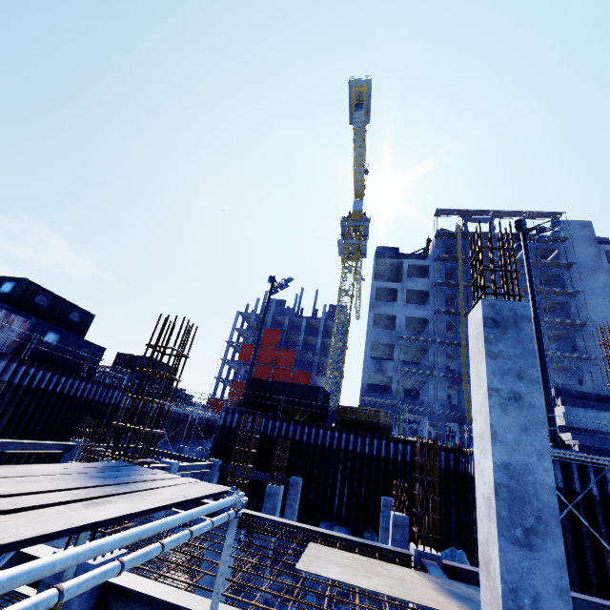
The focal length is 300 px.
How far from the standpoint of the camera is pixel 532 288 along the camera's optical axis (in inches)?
580

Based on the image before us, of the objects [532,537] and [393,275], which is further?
[393,275]

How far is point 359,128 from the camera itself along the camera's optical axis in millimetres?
50906

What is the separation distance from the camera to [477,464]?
3.87 metres

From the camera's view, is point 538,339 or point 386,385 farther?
point 386,385

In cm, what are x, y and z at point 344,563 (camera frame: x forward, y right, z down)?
(558, 72, 474)

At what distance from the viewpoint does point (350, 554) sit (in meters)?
6.18

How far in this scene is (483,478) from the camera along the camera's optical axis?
3652 mm

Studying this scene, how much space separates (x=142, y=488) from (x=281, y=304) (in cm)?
7738

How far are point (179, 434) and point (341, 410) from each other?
81.5 feet

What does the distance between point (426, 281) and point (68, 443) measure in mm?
39488

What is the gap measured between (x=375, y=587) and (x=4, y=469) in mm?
5324

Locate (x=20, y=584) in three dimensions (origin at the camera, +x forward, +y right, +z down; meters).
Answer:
(1.03, -0.96, 0.94)

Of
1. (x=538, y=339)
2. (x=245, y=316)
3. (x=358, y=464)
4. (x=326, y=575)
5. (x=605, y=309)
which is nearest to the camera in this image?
(x=326, y=575)

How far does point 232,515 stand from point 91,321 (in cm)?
2832

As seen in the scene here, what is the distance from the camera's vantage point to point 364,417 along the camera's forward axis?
70.4 ft

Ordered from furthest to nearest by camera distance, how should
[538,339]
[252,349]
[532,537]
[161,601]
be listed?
[252,349] > [538,339] > [161,601] > [532,537]

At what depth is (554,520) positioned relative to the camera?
3.16 m

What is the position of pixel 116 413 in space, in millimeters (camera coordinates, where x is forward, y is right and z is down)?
(22578, -13935, 8008)

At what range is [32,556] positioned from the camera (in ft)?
12.7

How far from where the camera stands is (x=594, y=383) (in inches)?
1291

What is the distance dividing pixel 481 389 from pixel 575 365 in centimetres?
4110
